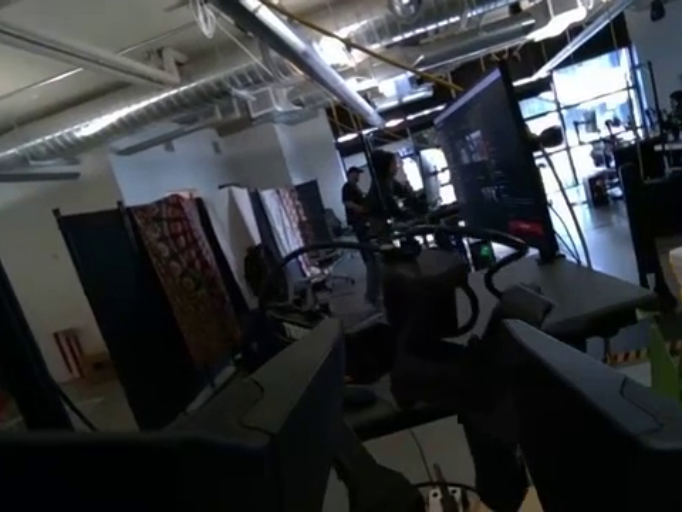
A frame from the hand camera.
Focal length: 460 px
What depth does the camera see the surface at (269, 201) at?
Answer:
529.9 centimeters
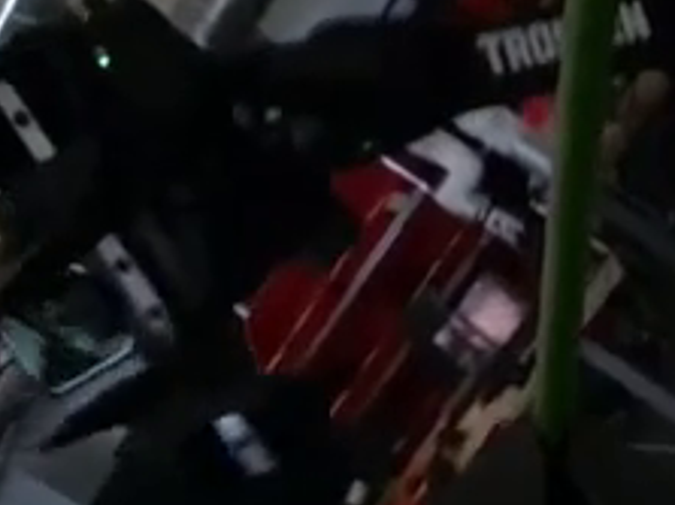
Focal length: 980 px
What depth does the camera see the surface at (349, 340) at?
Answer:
370.6 centimeters
